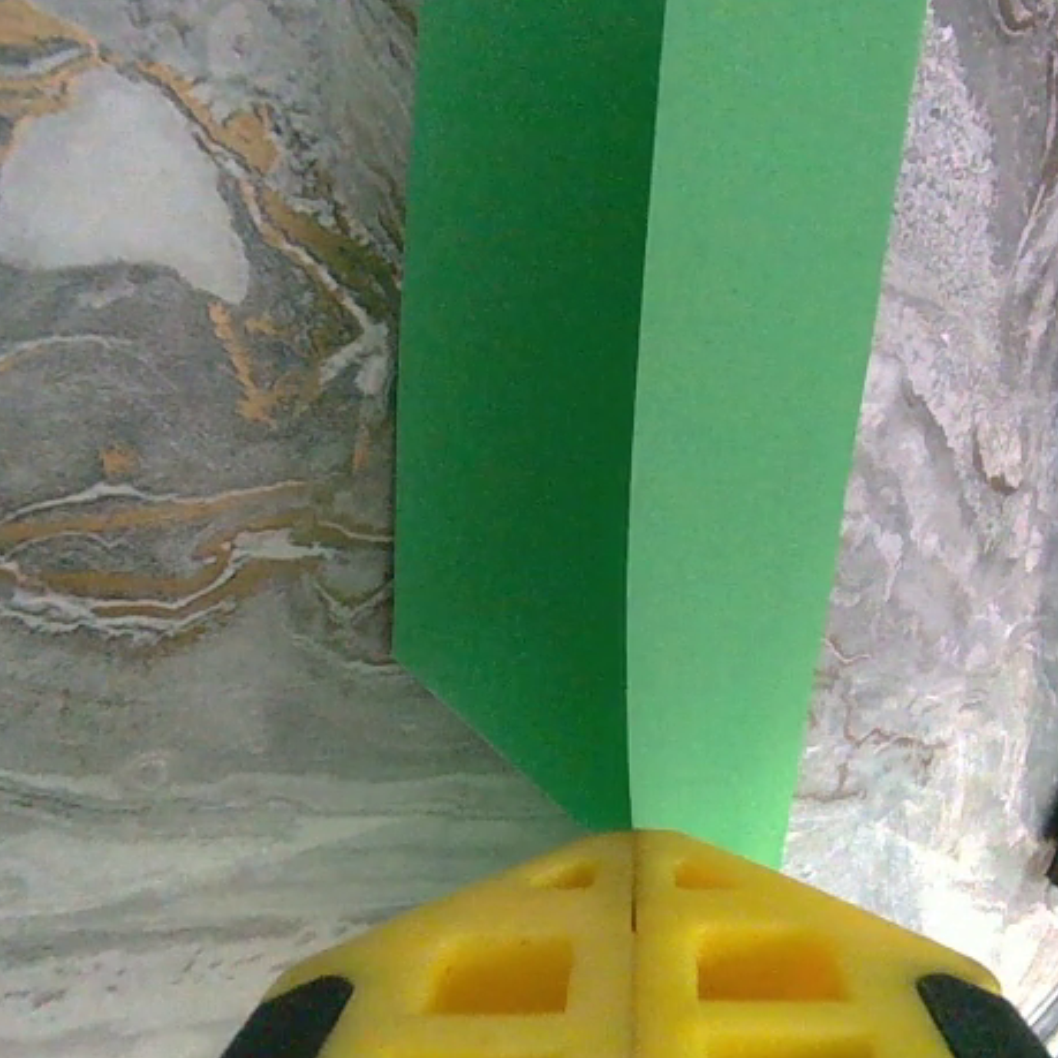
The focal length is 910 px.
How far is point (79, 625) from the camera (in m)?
0.087
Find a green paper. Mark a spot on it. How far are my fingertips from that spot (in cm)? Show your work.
Where the fingertips would meet: pixel (628, 883), depth ≈ 9.3 cm
Green paper: pixel (641, 266), depth ≈ 7.8 cm
Ahead = object depth - fingertip depth = 7.8 - 9.3 = -1.5 cm
Right of the fingertips ≈ 0.1 cm
Down from the fingertips ≈ -5.9 cm
Straight-line distance = sqrt(ahead^2 + right^2 + down^2) = sqrt((-1.5)^2 + 0.1^2 + (-5.9)^2) = 6.1 cm
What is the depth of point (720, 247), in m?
0.085
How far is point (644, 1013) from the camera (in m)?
0.060
